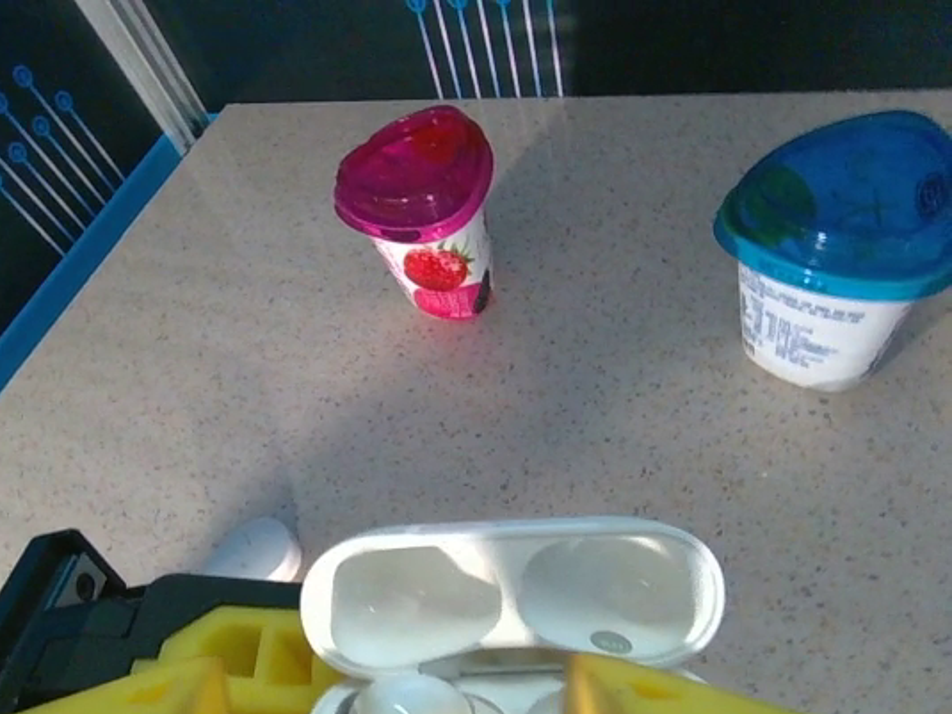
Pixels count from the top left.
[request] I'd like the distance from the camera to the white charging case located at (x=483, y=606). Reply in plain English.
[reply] Depth: 3.9 inches.
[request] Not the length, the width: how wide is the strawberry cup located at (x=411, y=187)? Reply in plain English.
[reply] Around 3.5 inches, I'd say.
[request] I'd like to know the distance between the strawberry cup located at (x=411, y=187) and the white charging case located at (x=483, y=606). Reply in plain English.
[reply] About 13.1 inches.
